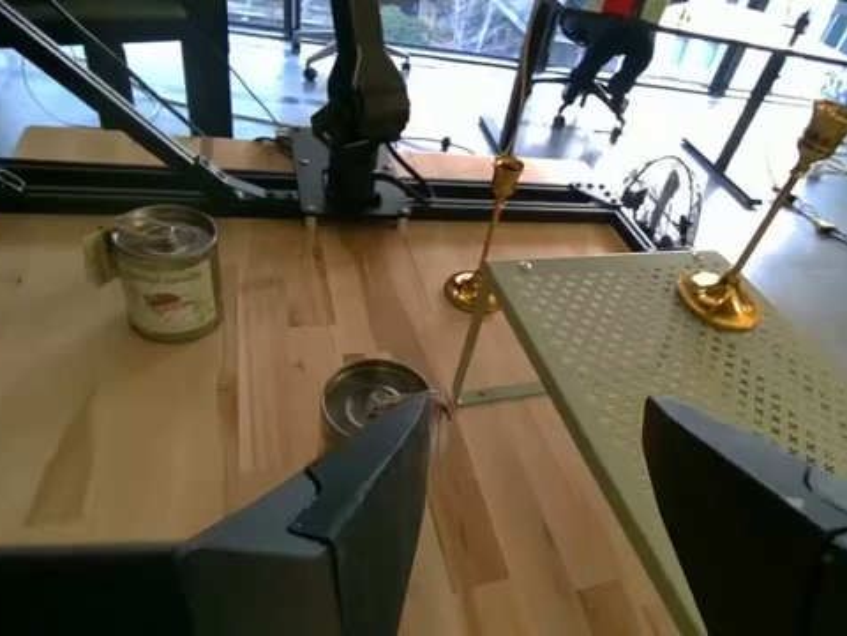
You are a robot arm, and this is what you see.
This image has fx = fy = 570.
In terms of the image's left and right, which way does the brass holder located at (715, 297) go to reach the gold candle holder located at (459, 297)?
Left

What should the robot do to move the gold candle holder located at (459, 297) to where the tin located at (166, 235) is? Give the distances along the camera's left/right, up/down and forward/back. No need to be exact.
Left: 23 cm, up: 5 cm, back: 15 cm

